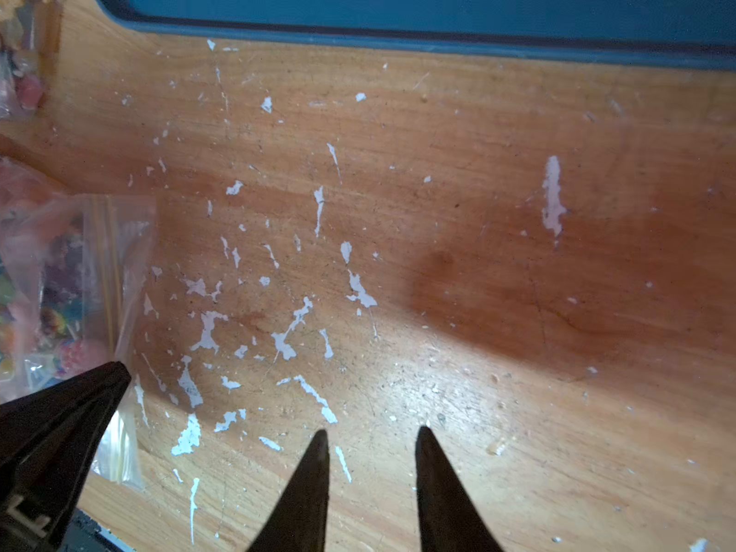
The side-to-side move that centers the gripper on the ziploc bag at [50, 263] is 20.5 cm left.
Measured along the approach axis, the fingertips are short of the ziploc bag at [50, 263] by 11.1 cm.
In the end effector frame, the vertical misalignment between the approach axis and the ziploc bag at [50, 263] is 0.4 cm up.
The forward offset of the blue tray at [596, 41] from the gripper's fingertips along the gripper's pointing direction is 7.0 cm.
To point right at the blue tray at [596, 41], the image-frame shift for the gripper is up.
